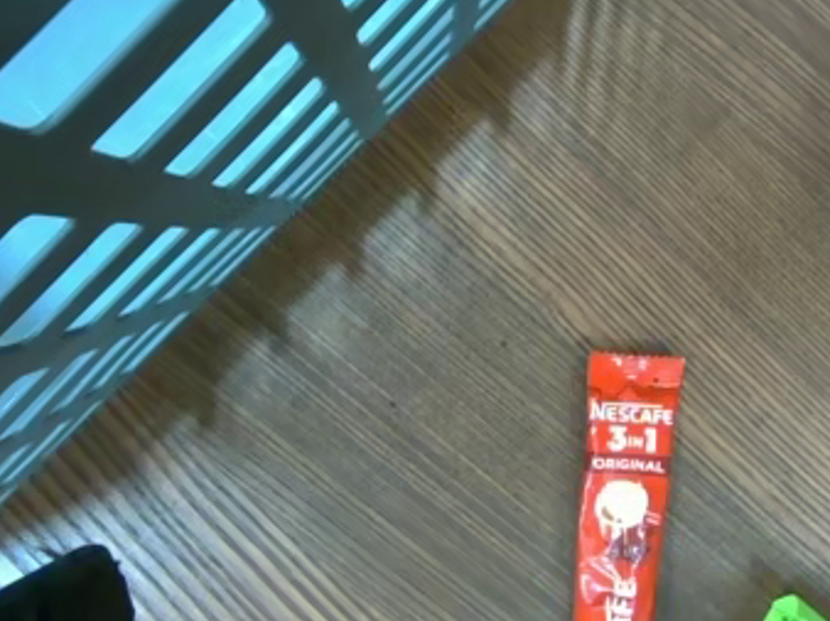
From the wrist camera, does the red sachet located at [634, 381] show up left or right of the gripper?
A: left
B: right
B

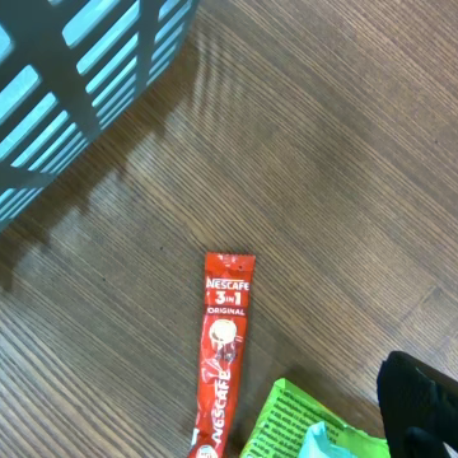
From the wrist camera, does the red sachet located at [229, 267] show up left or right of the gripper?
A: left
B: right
B

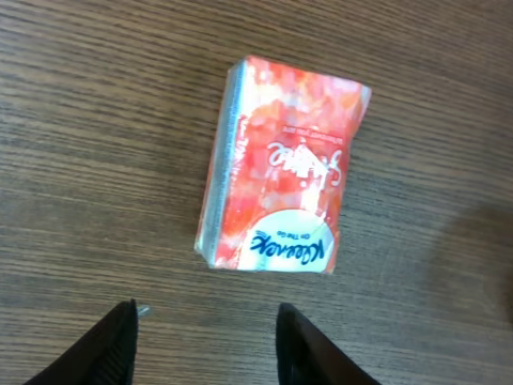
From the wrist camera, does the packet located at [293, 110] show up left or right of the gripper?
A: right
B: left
A

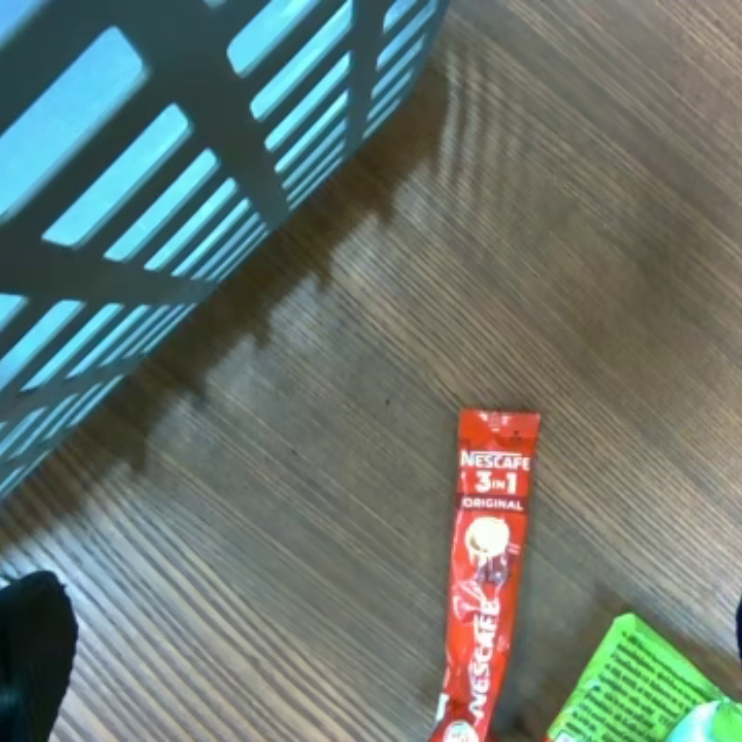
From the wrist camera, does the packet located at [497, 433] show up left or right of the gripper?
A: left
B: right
B

